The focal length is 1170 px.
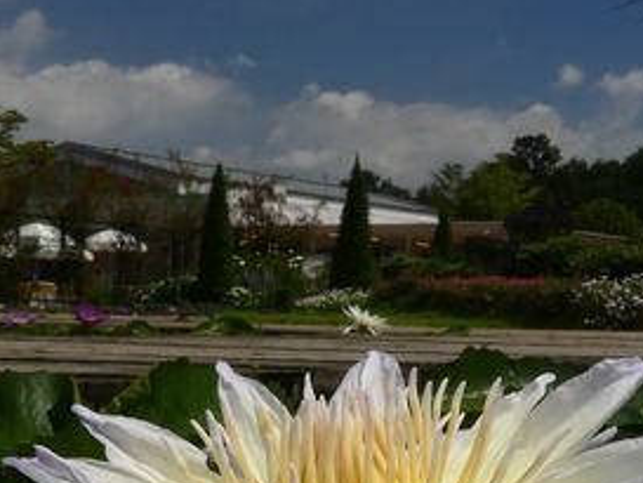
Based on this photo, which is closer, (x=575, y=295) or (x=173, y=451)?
(x=173, y=451)

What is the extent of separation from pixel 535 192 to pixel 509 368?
43498 millimetres

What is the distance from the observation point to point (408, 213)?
38.0 m

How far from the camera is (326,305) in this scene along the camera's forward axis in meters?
14.9

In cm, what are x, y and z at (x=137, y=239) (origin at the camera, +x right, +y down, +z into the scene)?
(-372, -4, 2361)

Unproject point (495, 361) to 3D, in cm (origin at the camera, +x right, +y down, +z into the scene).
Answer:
(29, 20, 196)

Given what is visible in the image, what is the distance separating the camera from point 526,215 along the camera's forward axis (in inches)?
887

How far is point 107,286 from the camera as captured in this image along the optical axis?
22.2 metres

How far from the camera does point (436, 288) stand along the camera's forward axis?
14601 mm

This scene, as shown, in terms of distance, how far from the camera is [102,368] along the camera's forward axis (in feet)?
7.14

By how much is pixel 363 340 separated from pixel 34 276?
1956 centimetres

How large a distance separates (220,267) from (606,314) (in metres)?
8.80

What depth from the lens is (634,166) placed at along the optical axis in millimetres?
49891

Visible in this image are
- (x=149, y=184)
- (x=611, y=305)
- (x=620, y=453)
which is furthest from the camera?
(x=149, y=184)

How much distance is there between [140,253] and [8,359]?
21.8m

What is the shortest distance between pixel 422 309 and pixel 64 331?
363 inches

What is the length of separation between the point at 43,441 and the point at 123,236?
2203 centimetres

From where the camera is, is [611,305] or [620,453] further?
[611,305]

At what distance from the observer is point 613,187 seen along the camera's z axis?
48.9m

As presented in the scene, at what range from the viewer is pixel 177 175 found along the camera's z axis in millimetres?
26646

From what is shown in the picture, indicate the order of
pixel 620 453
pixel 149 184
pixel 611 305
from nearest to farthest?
pixel 620 453, pixel 611 305, pixel 149 184

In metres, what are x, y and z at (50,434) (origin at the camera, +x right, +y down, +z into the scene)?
(-0.38, 0.27, 1.59)
